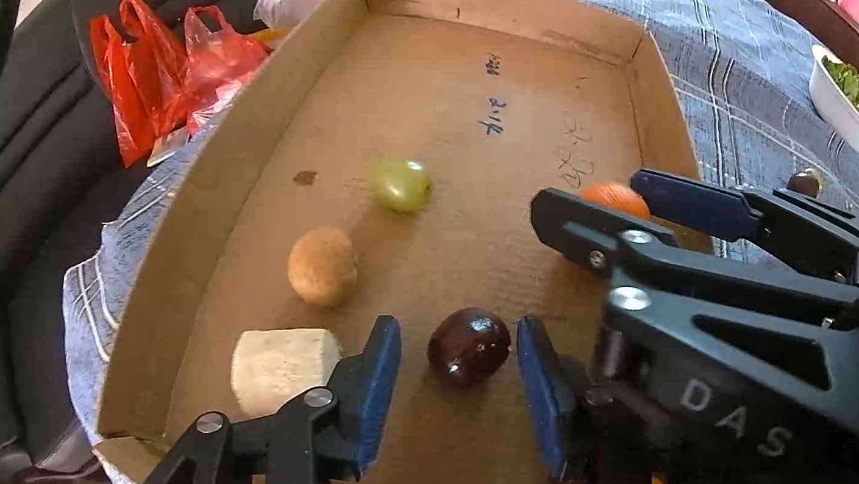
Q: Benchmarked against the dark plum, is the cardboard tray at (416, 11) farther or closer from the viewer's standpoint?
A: Farther
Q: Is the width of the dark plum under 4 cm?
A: Yes
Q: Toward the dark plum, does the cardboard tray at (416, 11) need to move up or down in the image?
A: Down
